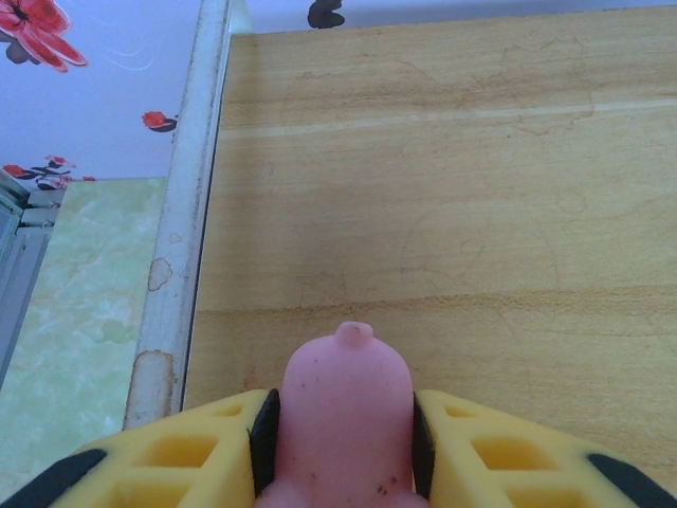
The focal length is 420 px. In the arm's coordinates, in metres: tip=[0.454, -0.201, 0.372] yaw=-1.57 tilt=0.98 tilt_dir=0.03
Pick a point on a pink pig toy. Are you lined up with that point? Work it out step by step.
Pink pig toy: at (347, 402)
Where the gripper would land if it went straight down: (343, 383)
Error right in the image ≈ 0.002 m
Error up in the image ≈ -0.006 m
Image right, in the arm's axes = (cos(yaw), sin(yaw)) = (cos(-1.57), sin(-1.57)) = (0.001, -1.000)
Image up, in the arm's axes = (-sin(yaw), cos(yaw)) = (1.000, 0.001)
Move = error right × image right + error up × image up = 0.002 × (0.001, -1.000) + (-0.006) × (1.000, 0.001) = (-0.006, -0.002) m
Target = tip + move = (0.454, -0.201) + (-0.006, -0.002) = (0.448, -0.203) m
Distance to move = √((-0.006)² + (-0.002)²) = 0.006 m
Lined up (within 0.02 m)? 0.006 < 0.02, so yes
